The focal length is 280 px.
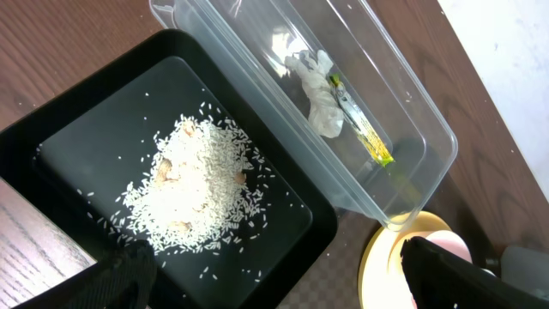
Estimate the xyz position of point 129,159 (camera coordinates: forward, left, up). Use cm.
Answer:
(26.8, 14.2, -0.4)

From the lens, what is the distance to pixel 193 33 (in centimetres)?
25.7

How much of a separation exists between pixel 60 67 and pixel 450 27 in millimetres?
554

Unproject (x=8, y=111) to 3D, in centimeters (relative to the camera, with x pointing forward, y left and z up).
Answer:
(23.6, 22.9, 3.8)

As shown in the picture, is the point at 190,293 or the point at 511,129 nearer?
the point at 190,293

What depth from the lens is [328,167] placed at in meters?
0.256

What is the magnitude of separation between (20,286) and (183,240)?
133 millimetres

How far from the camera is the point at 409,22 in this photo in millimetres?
430

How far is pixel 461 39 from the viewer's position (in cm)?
47.1

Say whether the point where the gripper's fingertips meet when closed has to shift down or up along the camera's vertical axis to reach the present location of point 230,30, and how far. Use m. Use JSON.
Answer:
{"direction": "up", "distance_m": 0.128}

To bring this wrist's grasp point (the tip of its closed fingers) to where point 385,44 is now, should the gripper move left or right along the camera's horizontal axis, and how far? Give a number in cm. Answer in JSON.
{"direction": "right", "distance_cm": 10.8}

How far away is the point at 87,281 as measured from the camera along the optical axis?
0.064 m

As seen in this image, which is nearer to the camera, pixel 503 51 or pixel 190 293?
pixel 190 293

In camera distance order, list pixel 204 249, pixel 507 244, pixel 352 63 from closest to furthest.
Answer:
pixel 204 249 → pixel 352 63 → pixel 507 244

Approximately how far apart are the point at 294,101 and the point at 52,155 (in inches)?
9.77

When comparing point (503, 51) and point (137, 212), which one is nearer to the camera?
point (137, 212)

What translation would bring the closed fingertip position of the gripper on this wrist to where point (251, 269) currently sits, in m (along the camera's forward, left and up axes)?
(0.213, 0.027, -0.094)

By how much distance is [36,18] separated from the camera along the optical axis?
9.73 inches

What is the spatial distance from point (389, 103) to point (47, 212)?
34.8 cm

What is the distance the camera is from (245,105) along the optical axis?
28.3 centimetres

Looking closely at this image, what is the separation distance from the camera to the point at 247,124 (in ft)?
1.005

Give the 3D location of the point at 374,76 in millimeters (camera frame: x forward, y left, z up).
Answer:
(310, -109, 87)

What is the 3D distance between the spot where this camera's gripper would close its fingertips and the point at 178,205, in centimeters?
21.0

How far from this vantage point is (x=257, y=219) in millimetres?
314

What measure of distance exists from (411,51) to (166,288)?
45.9 centimetres

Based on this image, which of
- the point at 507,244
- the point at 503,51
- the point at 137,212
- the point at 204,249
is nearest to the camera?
the point at 137,212

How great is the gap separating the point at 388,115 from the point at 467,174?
0.234m
